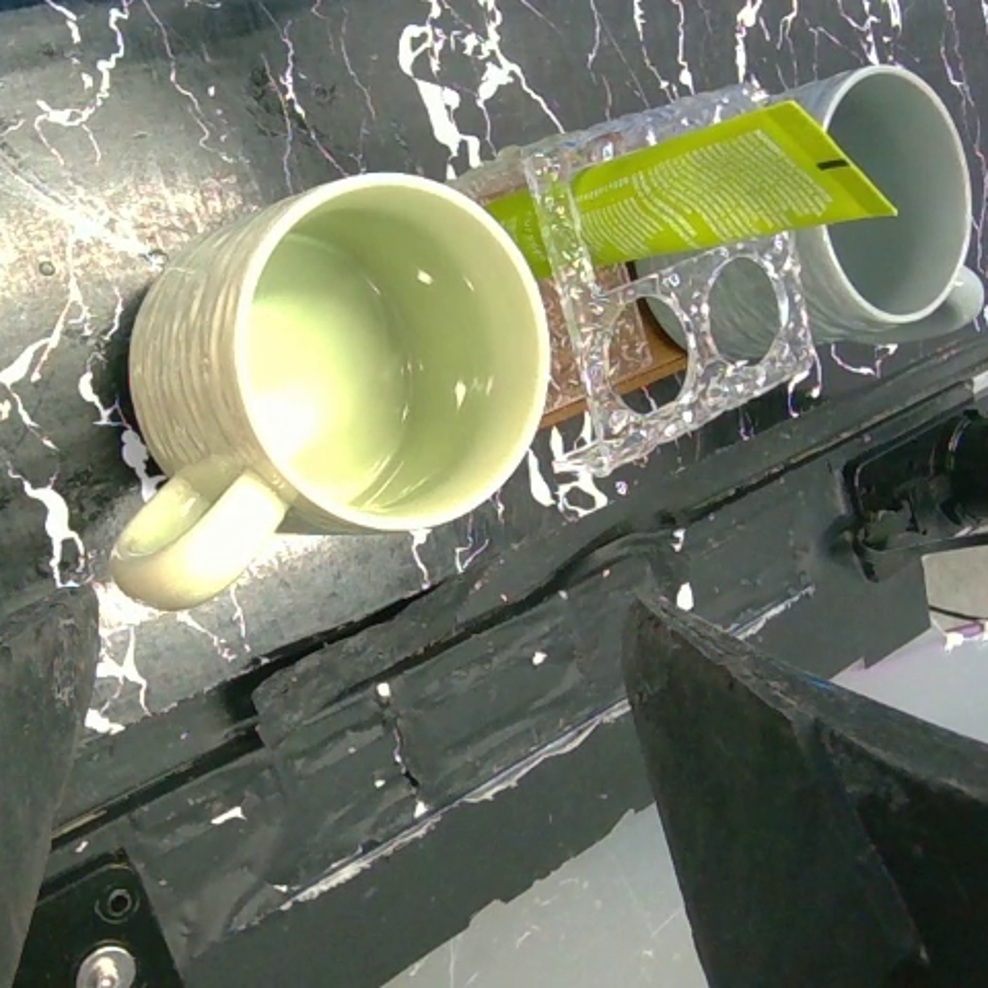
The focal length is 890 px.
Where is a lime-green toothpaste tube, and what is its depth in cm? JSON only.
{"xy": [754, 175], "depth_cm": 21.6}
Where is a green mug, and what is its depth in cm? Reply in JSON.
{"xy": [340, 365], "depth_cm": 29.9}
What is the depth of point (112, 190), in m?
0.30
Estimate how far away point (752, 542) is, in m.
0.46
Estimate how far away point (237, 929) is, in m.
0.33
